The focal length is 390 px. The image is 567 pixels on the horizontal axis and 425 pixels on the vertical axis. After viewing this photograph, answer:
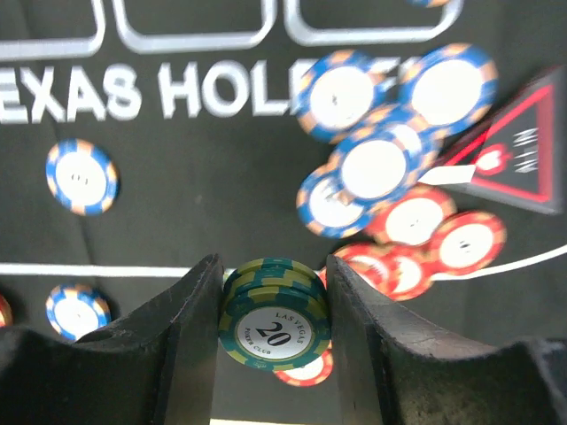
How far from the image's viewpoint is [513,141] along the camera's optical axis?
178mm

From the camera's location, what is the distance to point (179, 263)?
8.97 inches

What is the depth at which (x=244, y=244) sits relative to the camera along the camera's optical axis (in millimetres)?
219

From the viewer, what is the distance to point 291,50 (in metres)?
0.176

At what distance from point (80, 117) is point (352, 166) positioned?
0.460 ft

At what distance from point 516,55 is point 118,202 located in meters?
0.210

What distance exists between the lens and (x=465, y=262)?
20.6cm

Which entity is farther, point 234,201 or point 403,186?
point 234,201

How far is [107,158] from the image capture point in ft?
0.667

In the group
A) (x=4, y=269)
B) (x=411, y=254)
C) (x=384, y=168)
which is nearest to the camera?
(x=384, y=168)

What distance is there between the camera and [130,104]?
0.628 ft

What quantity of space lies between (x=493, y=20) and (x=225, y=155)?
13.5cm

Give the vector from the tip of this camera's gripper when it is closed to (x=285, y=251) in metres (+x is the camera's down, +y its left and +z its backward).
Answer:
(-0.006, -0.005, -0.071)

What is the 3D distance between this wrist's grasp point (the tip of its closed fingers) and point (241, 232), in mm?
73

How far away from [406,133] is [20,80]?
190mm

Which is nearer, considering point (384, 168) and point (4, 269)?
point (384, 168)

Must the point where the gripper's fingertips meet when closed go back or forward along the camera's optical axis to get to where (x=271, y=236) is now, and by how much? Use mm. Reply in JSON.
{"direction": "forward", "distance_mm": 68}

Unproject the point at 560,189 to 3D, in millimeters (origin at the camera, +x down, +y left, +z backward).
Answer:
(-11, -138, -192)

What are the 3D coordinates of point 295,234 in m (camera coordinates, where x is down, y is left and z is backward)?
(0.012, -0.006, -0.214)

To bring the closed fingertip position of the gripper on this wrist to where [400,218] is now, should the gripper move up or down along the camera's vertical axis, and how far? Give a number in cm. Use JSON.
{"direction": "up", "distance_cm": 2.5}

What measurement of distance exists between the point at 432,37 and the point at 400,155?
53 millimetres

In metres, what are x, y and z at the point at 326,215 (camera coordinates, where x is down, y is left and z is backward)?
(0.002, -0.022, -0.202)

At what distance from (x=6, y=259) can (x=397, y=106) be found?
24.6 centimetres

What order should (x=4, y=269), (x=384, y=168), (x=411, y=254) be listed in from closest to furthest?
1. (x=384, y=168)
2. (x=411, y=254)
3. (x=4, y=269)

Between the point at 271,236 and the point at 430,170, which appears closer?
the point at 430,170

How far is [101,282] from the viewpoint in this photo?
23.8 centimetres

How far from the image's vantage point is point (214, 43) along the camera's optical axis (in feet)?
0.581
